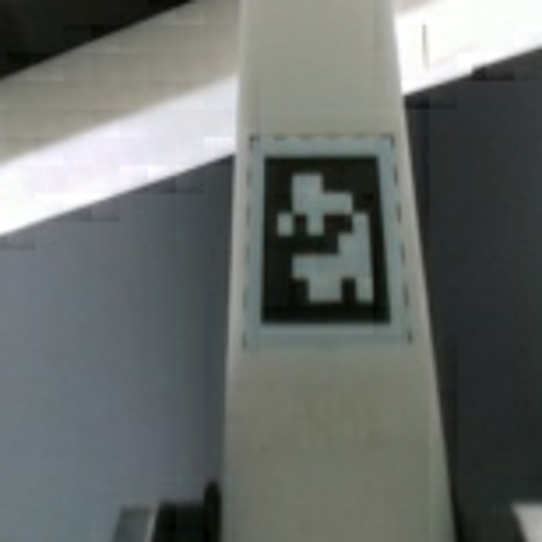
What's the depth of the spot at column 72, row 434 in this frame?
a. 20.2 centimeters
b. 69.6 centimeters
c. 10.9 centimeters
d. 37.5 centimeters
d
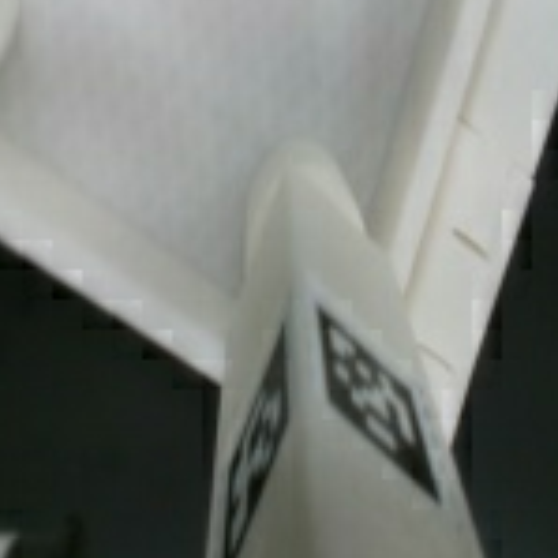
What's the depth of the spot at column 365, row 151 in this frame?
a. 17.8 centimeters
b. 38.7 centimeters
a
